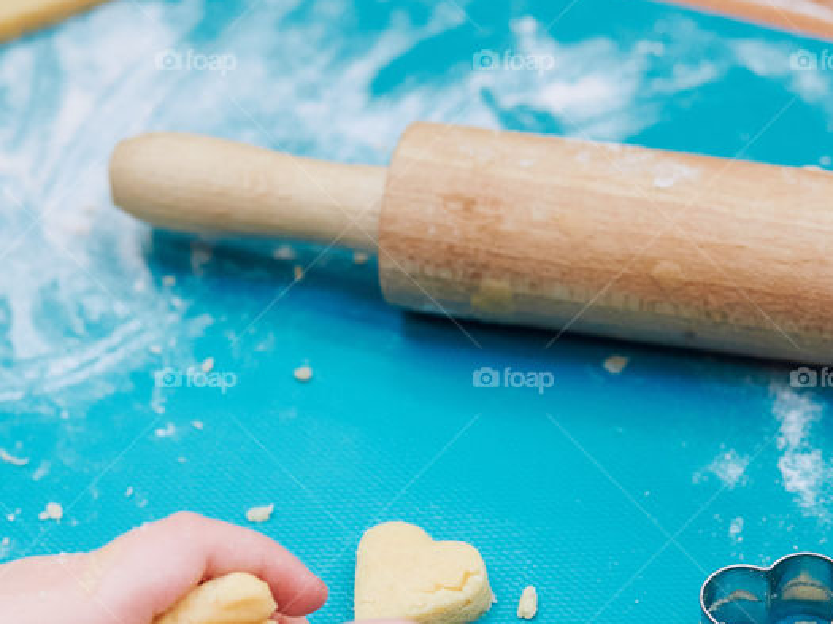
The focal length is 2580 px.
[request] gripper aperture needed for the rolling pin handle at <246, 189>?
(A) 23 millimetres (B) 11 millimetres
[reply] (A) 23 millimetres
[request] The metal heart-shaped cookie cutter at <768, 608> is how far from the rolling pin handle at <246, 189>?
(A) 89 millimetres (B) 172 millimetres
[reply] (B) 172 millimetres
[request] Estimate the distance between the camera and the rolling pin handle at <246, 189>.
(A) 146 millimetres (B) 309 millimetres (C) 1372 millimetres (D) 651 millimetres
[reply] (D) 651 millimetres
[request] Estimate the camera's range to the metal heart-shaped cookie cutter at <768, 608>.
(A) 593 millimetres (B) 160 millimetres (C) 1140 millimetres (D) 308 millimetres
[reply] (A) 593 millimetres
